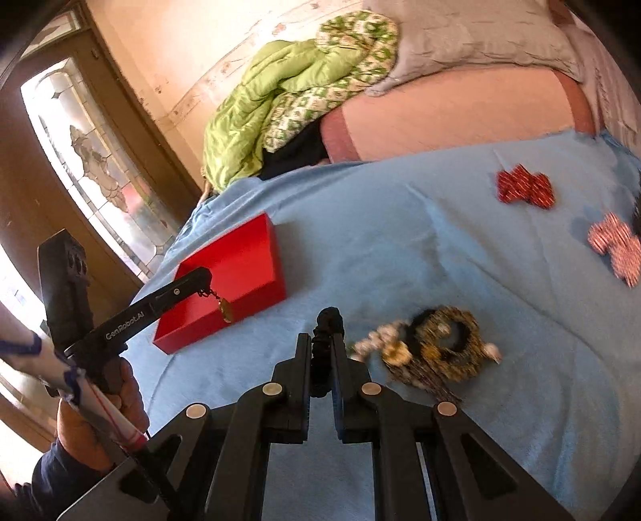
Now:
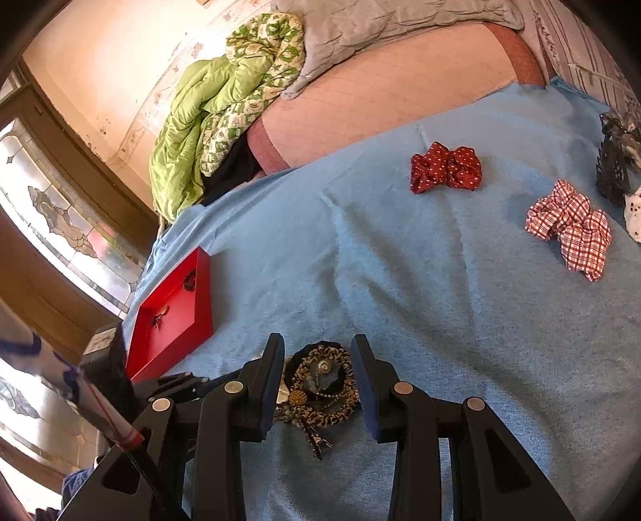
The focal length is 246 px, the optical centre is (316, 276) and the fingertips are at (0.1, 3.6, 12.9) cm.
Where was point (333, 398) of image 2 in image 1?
[458, 356]
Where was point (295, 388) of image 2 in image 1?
[427, 343]
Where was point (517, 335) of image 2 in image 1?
[588, 314]
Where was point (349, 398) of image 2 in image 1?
[474, 355]
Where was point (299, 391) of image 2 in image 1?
[432, 346]
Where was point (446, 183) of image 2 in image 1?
[528, 199]
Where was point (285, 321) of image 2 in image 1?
[388, 289]
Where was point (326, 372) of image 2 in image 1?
[445, 334]
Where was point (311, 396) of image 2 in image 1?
[441, 352]
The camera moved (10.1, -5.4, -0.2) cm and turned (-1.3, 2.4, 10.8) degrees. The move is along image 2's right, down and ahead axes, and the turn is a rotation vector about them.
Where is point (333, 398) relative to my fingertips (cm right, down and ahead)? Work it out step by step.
In image 1: (458, 356)
Lens distortion: too large to triangulate
Estimated depth ≈ 16.8 cm
Right of the camera ≈ 1.3 cm
Down from the camera ≈ 9.1 cm
Offset = (right, down, depth) - fingertips = (1.3, 9.1, 16.8) - (0.1, 3.6, 12.9) = (1.2, 5.5, 3.9) cm
Would the fingertips close on that exact spot? no
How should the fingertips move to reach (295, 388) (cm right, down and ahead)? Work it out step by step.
In image 1: (427, 343)
Lens distortion: too large to triangulate
Estimated depth ≈ 17.5 cm
Right of the camera ≈ -1.6 cm
Down from the camera ≈ 8.6 cm
Offset = (right, down, depth) - fingertips = (-1.6, 8.6, 17.5) - (0.1, 3.6, 12.9) = (-1.7, 5.0, 4.6) cm
Would the fingertips close on that exact spot? no
